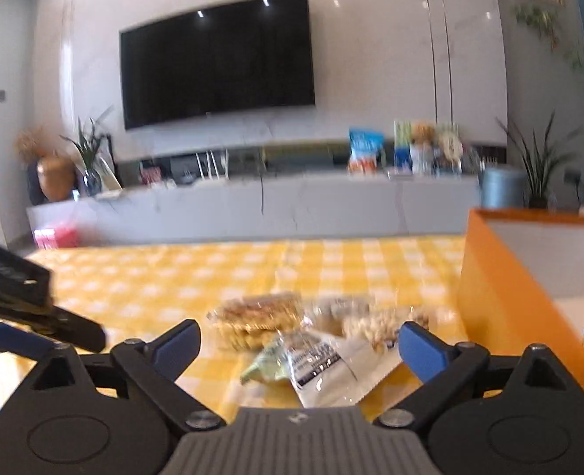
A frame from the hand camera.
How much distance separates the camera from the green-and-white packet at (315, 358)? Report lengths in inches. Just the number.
8.7

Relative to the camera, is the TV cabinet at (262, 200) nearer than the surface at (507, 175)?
Nope.

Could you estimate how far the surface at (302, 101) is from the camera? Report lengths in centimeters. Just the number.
165.0

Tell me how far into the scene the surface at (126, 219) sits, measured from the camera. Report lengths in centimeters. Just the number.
184.3

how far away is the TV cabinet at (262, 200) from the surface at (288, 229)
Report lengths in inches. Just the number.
7.9

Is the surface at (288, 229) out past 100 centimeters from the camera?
Yep.

